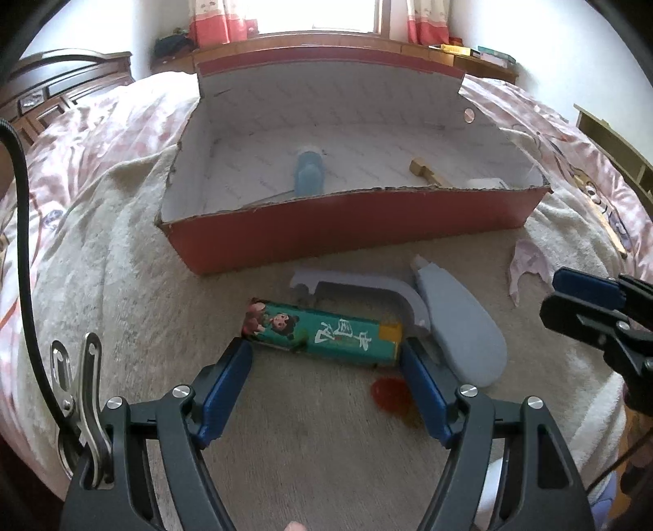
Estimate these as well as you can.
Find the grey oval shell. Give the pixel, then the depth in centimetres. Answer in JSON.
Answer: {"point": [461, 327], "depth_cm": 12}
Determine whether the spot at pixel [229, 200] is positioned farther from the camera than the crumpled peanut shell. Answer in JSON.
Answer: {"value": null}
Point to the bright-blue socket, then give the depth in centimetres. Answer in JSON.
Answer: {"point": null, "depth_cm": null}
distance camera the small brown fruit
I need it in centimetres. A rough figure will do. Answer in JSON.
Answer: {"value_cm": null}
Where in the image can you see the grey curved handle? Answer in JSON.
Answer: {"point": [367, 280]}
